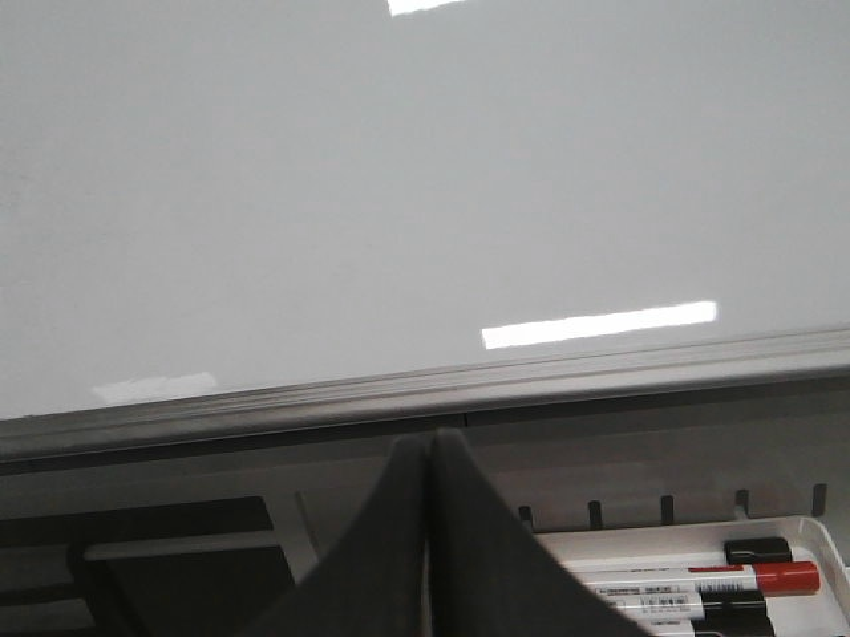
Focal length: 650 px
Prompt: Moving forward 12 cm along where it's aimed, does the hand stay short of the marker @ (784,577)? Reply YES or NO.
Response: YES.

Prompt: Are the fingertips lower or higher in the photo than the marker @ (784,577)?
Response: Higher.

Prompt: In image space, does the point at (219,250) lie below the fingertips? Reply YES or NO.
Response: NO.

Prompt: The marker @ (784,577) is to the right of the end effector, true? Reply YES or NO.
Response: YES.

